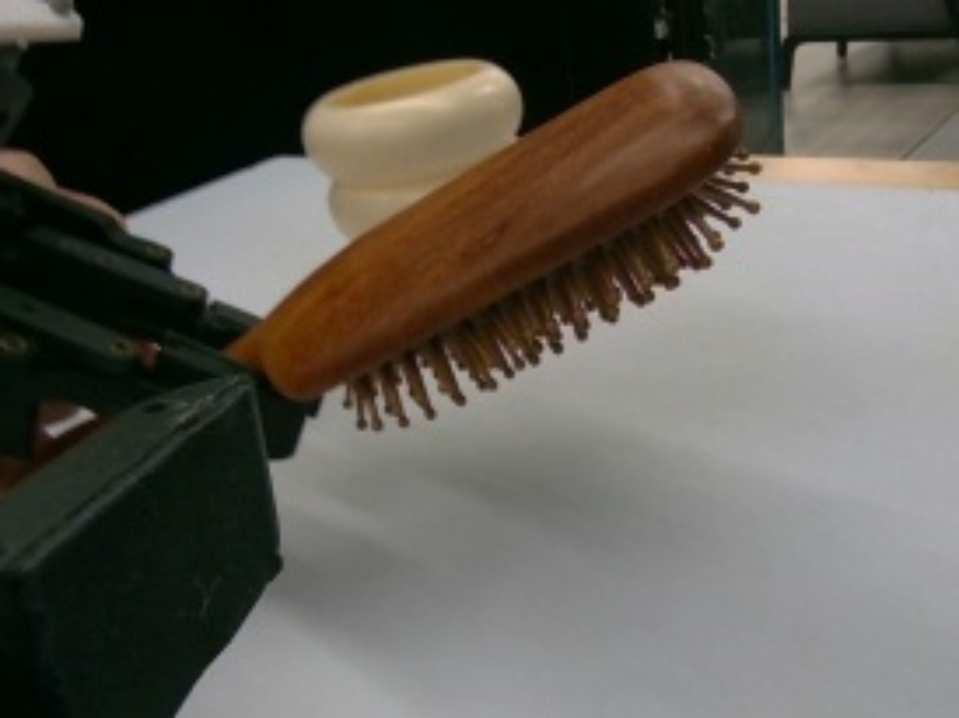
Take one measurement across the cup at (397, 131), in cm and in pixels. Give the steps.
Real size ≈ 9.3 cm
Edge pixels: (326, 175), (502, 67)
Size in pixels = sqrt((502 - 326)^2 + (175 - 67)^2) = 206 px
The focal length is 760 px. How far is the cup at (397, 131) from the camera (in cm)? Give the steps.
Distance = focal length * real size / size in pixels = 760 * 9.3 / 206 = 34.3 cm
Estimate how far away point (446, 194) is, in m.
0.175
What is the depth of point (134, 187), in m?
1.253
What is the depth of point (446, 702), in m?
0.188
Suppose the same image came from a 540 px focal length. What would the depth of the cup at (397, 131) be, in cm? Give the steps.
Distance = focal length * real size / size in pixels = 540 * 9.3 / 206 = 24.4 cm
